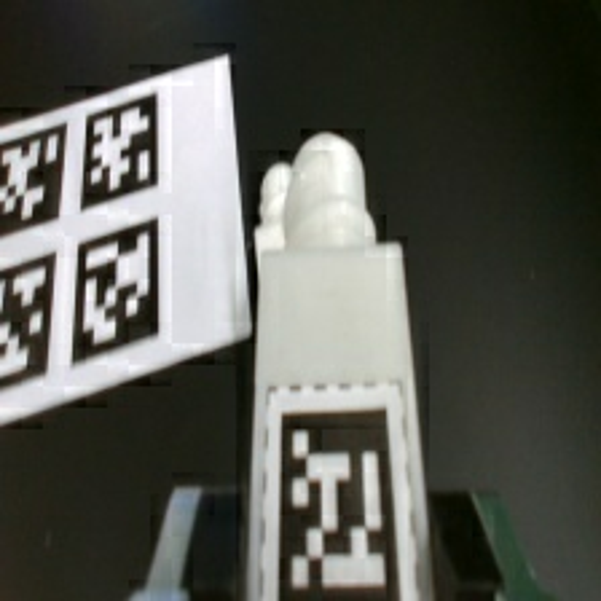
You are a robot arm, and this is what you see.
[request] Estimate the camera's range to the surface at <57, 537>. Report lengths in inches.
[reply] Roughly 7.9in.
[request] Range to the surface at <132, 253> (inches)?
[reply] Approximately 9.6in.
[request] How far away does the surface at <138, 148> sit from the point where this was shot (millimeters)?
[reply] Around 269mm.
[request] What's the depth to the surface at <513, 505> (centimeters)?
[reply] Somewhere near 19.1cm.
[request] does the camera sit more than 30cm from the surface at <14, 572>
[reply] no
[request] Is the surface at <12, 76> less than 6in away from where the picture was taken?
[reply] no
